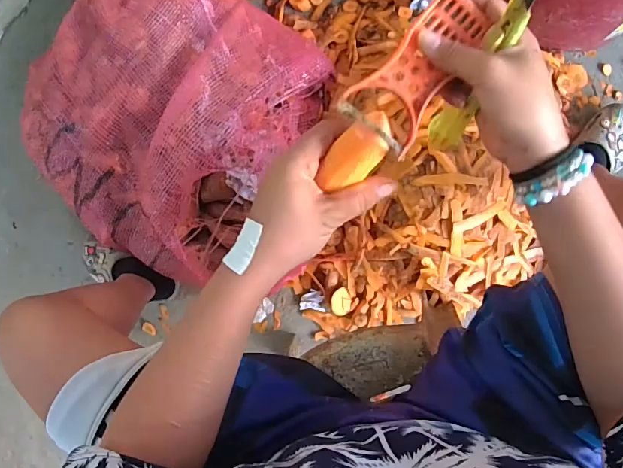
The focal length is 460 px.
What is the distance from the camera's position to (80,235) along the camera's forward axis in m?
0.867

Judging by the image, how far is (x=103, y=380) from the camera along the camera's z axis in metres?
0.372

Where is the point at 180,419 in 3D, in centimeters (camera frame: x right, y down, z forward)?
(-9.0, 12.6, 29.0)

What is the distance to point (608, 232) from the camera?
24.6 cm

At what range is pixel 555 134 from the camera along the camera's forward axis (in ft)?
0.799

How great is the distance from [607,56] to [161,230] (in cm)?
85.1

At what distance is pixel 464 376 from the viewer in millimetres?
365

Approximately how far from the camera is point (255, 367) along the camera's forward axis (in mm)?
463

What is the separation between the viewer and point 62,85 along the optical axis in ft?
2.276

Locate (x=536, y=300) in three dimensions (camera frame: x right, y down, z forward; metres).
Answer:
(0.181, 0.051, 0.339)

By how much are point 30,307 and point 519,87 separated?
484 millimetres

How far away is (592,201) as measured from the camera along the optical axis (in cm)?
24.8

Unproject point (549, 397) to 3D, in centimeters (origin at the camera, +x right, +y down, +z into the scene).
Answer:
(18.0, 12.0, 29.9)

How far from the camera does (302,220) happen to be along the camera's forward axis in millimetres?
310
